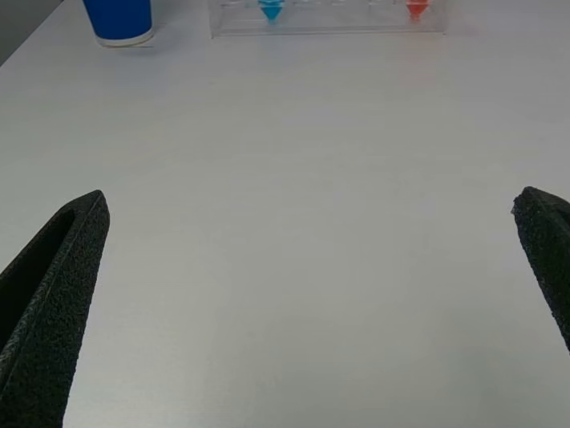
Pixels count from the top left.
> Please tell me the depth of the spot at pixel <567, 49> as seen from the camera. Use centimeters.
48.1cm from the camera.
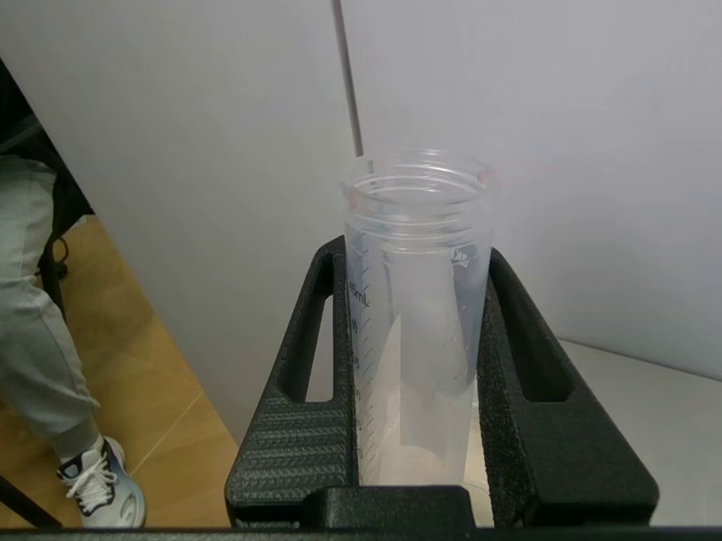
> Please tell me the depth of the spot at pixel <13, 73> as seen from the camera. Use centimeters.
51.9cm from the camera.
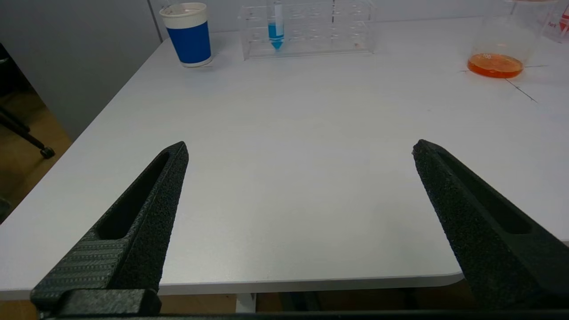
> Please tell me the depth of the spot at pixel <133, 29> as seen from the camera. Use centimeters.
72.1cm from the camera.
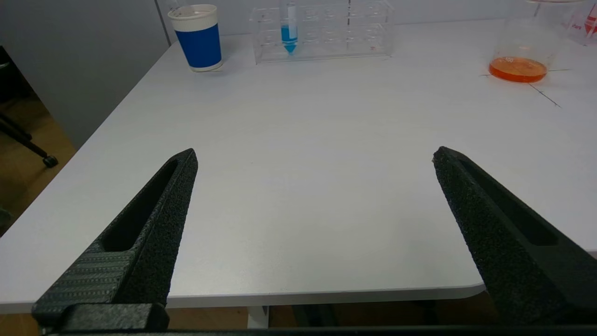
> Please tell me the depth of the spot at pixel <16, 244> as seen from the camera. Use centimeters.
26.6cm from the camera.
